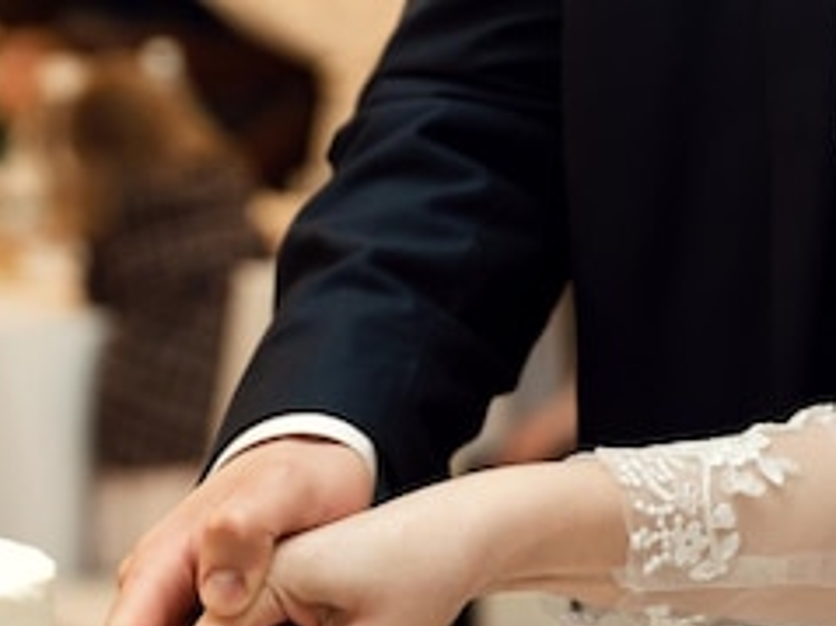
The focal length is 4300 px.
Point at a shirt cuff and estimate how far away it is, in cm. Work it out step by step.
Position in the image: (302, 431)
Endpoints: (229, 442), (369, 438)
Apparent size = sqrt((369 - 229)^2 + (442 - 438)^2) = 140 px
Physical size ≈ 7.5 cm
Depth = focal length * physical size / apparent size = 4300 * 7.5 / 140 = 230.4 cm
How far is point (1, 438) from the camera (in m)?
5.316
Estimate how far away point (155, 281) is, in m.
5.153
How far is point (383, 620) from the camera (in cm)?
213.3
